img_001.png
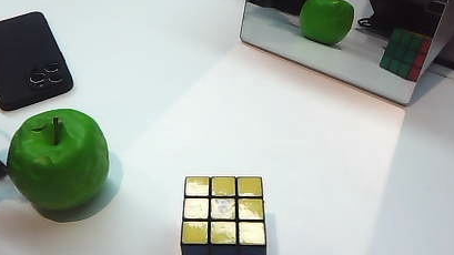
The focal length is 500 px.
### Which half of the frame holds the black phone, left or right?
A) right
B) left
B) left

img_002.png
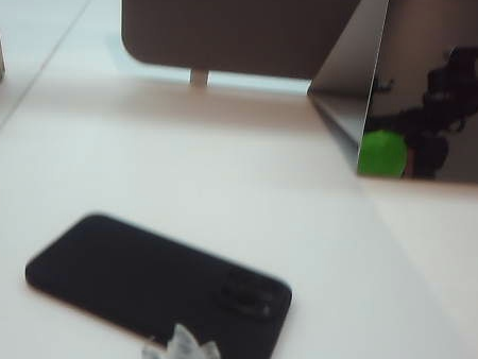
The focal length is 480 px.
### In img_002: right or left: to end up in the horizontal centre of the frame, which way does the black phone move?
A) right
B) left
A) right

